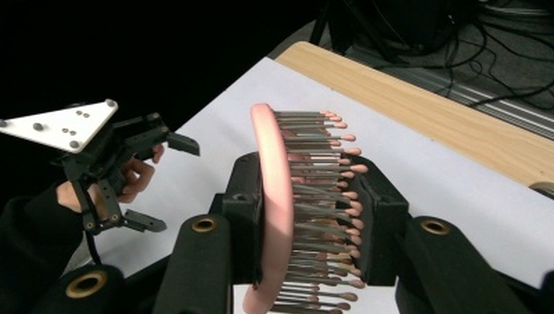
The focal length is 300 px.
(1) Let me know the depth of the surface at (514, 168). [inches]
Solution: 16.1 in.
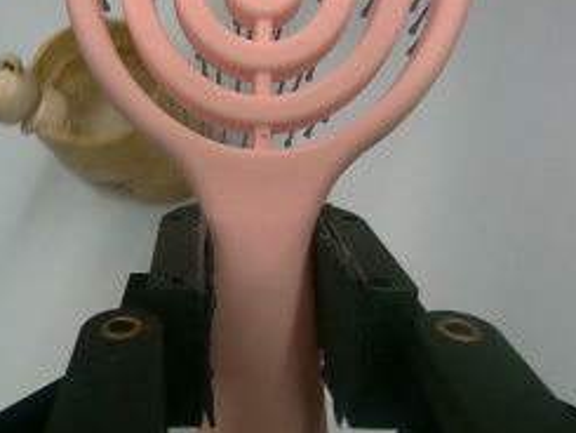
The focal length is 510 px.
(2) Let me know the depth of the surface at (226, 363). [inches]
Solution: 3.4 in.
